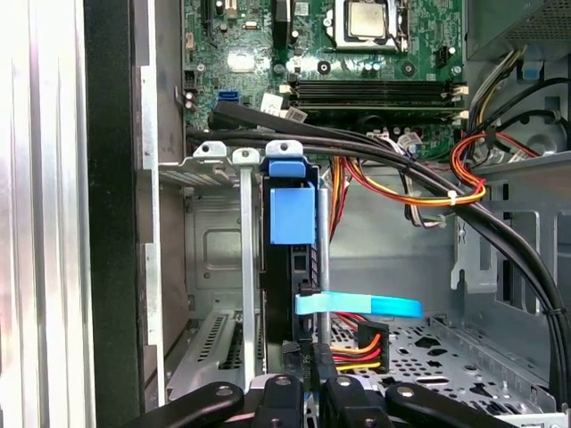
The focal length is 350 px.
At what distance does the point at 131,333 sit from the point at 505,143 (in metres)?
0.305

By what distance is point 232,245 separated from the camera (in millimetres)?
316

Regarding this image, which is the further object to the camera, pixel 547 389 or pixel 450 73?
pixel 450 73

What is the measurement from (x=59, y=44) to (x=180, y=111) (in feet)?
0.429

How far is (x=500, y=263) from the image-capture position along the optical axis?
31.9cm

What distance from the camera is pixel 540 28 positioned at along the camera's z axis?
26.7 centimetres

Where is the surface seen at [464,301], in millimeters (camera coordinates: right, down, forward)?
(162, 76, 318)

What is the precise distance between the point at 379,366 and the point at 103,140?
163 mm

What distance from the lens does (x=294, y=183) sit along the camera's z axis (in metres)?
0.167

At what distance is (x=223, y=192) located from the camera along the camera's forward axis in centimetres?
31.3

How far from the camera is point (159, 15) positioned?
0.234m

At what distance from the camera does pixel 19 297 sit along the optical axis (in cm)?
31.0

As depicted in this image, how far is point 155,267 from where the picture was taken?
15.3 cm

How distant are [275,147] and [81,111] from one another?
237 millimetres

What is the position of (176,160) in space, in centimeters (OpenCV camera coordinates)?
(-8.6, -4.5, 27.6)

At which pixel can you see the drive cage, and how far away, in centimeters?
(210,251), 31.4 centimeters

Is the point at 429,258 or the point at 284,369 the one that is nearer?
the point at 284,369

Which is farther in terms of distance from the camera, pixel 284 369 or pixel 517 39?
pixel 517 39

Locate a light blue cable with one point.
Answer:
[361, 306]

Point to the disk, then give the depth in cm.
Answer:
[290,295], 16.9 cm
